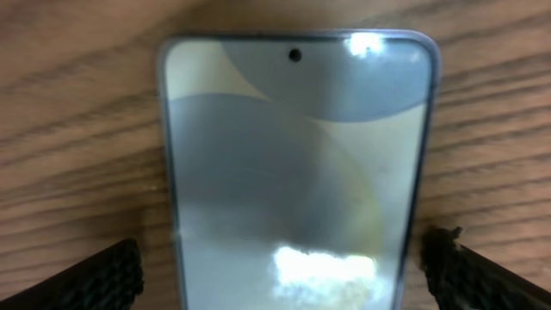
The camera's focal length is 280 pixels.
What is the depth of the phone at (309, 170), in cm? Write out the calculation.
Actual size: about 7.5 cm
Endpoints: (168, 170), (419, 170)
Apparent size = 419 - 168 = 251 px
Depth = focal length * actual size / apparent size = 280 * 7.5 / 251 = 8.4 cm
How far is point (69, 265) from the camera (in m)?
0.107
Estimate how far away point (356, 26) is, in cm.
7.9
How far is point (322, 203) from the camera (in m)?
0.085
